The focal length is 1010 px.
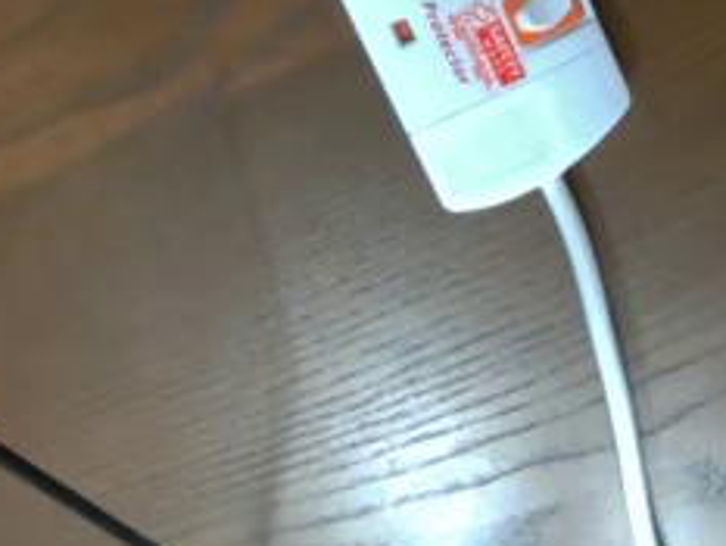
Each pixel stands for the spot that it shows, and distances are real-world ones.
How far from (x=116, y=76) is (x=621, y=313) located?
19.0 cm

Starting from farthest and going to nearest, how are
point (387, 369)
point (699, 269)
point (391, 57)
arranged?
point (387, 369), point (699, 269), point (391, 57)

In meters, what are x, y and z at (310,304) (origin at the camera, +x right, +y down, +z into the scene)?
(-0.019, 0.011, 0.361)

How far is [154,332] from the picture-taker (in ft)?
1.231

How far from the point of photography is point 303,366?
1.213ft

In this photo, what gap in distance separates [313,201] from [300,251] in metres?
0.019

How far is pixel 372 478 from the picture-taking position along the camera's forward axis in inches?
14.98

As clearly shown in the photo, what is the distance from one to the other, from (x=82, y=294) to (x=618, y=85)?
0.205 metres

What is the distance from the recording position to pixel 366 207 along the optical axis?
0.346 metres

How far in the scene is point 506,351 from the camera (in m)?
0.355

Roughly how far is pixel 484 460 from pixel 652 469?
59 millimetres

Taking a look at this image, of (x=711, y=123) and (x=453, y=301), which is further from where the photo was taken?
(x=453, y=301)

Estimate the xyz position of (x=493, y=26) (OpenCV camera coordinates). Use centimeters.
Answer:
(3.8, -7.2, 29.4)

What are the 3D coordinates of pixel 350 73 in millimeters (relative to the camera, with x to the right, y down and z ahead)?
(-4, -66, 331)

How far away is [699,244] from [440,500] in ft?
0.433

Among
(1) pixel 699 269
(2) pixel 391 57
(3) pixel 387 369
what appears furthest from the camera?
(3) pixel 387 369

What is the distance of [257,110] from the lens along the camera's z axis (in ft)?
1.119

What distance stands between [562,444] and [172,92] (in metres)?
0.184

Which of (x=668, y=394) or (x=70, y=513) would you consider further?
(x=70, y=513)

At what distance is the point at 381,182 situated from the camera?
34.2 centimetres

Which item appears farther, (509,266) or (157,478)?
(157,478)

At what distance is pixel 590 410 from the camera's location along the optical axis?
1.171ft

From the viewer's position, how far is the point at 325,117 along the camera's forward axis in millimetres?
337
